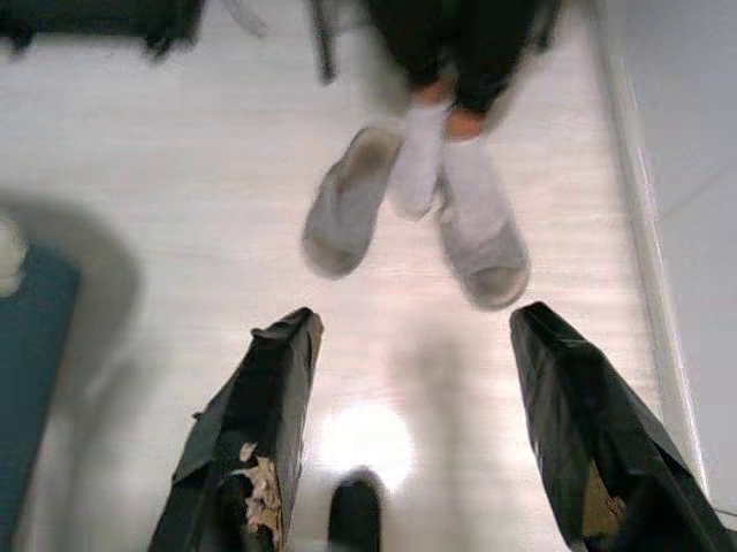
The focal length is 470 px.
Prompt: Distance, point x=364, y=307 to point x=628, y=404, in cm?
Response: 61.0 cm.

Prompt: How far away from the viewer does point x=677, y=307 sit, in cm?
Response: 56.2 cm.

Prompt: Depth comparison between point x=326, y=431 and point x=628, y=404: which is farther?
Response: Point x=326, y=431.

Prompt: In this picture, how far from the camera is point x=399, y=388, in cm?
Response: 64.0 cm.

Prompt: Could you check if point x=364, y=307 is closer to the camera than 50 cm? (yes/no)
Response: No.

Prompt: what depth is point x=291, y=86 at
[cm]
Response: 82.3 cm.

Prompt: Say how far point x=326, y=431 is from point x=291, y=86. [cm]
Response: 58.3 cm.

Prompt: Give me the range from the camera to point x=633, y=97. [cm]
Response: 65.6 cm.

